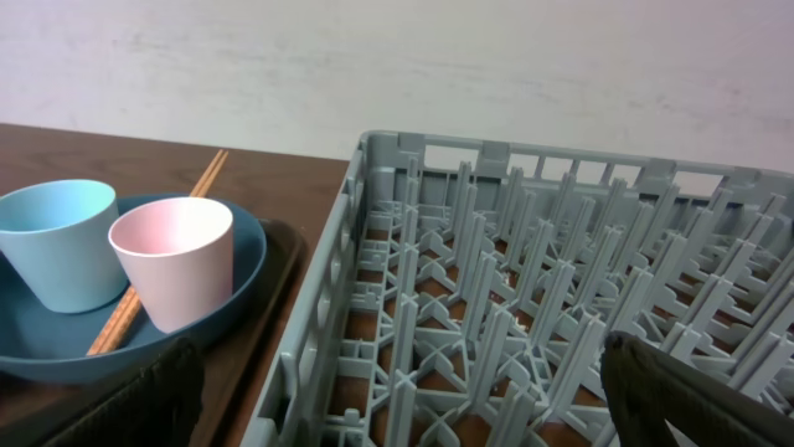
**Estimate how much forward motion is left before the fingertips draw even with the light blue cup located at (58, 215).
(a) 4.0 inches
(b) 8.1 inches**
(b)

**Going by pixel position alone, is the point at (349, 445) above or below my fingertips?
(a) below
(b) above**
(a)

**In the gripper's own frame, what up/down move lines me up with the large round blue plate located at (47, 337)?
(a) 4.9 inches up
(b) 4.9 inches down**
(b)

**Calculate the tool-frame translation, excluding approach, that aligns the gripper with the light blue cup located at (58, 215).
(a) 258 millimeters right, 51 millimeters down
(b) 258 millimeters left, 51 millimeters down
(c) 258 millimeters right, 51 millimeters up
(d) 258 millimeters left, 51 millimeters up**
(b)

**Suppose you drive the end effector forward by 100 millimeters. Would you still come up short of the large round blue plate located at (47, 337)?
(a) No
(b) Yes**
(b)

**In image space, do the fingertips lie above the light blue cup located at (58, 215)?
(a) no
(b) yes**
(a)

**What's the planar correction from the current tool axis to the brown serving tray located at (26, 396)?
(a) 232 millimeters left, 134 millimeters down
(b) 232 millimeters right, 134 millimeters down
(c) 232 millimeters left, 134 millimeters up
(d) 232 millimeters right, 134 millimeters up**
(a)

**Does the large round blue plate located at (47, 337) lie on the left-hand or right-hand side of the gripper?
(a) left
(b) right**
(a)

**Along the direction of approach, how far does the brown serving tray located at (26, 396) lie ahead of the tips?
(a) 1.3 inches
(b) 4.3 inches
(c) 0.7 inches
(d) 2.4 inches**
(b)

